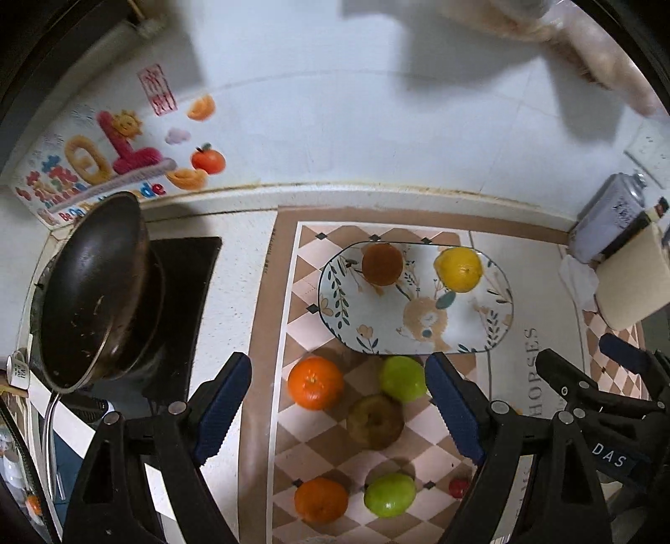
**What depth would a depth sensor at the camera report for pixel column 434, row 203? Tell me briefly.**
Estimated at 38.7 cm.

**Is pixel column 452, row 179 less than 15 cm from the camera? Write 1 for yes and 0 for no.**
0

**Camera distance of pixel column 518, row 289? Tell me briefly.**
34.1 cm from the camera.

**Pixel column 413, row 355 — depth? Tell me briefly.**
Somewhere near 28.6 cm.

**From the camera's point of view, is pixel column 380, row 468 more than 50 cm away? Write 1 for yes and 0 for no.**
0

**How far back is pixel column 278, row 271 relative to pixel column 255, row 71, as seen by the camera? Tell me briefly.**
Approximately 16.4 cm.

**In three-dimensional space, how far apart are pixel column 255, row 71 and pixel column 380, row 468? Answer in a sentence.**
I get 49.3 cm.

